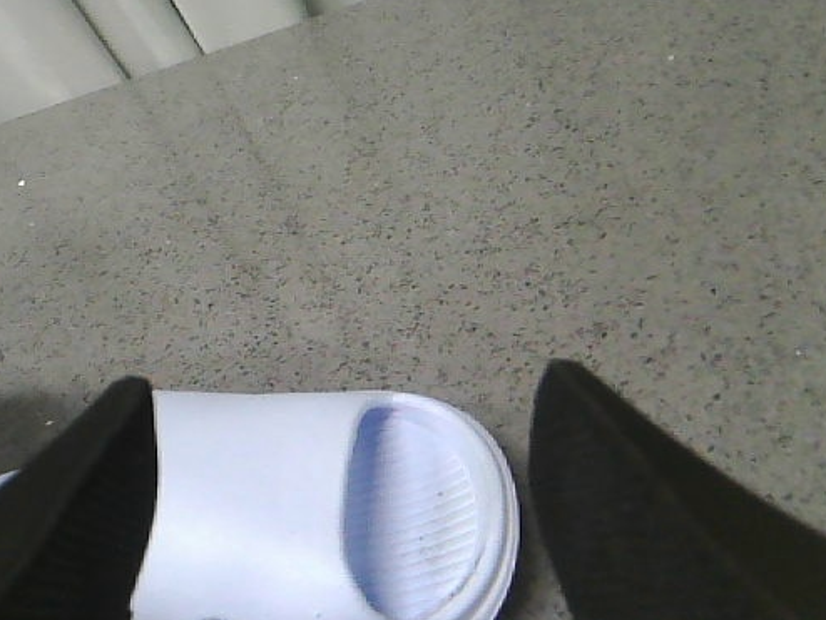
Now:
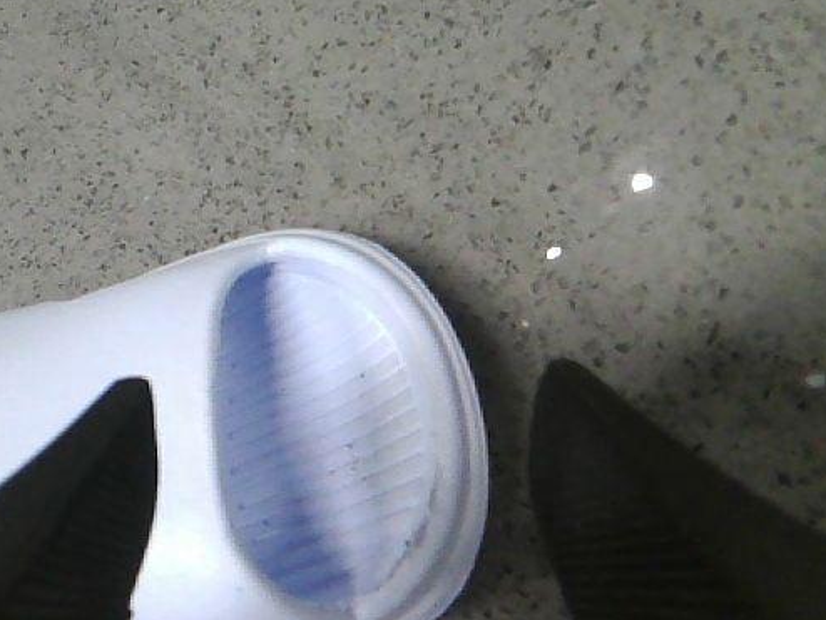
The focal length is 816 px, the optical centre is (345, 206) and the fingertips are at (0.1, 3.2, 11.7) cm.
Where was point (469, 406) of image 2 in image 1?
[510, 517]
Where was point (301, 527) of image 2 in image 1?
[379, 586]
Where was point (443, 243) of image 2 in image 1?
[509, 432]
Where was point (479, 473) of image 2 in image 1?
[510, 557]
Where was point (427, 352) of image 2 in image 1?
[490, 480]
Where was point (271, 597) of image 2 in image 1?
[364, 608]
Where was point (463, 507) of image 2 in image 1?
[496, 575]
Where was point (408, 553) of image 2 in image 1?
[451, 599]
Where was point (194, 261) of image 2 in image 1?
[341, 393]
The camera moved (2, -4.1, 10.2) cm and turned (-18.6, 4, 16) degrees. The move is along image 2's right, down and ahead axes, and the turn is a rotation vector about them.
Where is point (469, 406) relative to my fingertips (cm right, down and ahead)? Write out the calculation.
Match in image 1: (510, 517)
Lens distortion: small
With the camera's turn undone = (510, 517) rotated by (18.6, -4, -16) degrees = (482, 194)
Parallax in y = 194 - 406 = -212 px
Pixels from centre = 194 - 206 = -12 px
Depth = (focal length × move down - pixels from centre × move ahead) / parallax = (816 × (-4.1) - (-12) × 10.2) / (-212) = (-3345.6 - (-122.4)) / (-212) = -3223.2 / (-212) = 15.2 cm
Right of the camera = (x - centre x) × depth / focal length = (469 - 345) × 15.2 / 816 = 2.3 cm
Down from the camera = (y - centre y) × depth / focal length = (406 - 206) × 15.2 / 816 = 3.7 cm
Offset = (right, down, depth) - fingertips = (2.3, 3.7, 15.2) - (0.1, 3.2, 11.7) = (2.2, 0.5, 3.5) cm
Between the fingers? no
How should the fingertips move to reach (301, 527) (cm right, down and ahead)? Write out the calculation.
Match in image 1: (379, 586)
Lens distortion: small
With the camera's turn undone = (379, 586) rotated by (18.6, -4, -16) degrees = (381, 286)
Parallax in y = 286 - 527 = -241 px
Pixels from centre = 286 - 206 = 80 px
Depth = (focal length × move down - pixels from centre × move ahead) / parallax = (816 × (-4.1) - 80 × 10.2) / (-241) = (-3345.6 - 816) / (-241) = -4161.6 / (-241) = 17.3 cm
Right of the camera = (x - centre x) × depth / focal length = (301 - 345) × 17.3 / 816 = -0.9 cm
Down from the camera = (y - centre y) × depth / focal length = (527 - 206) × 17.3 / 816 = 6.8 cm
Offset = (right, down, depth) - fingertips = (-0.9, 6.8, 17.3) - (0.1, 3.2, 11.7) = (-1.0, 3.6, 5.6) cm
Between the fingers? no
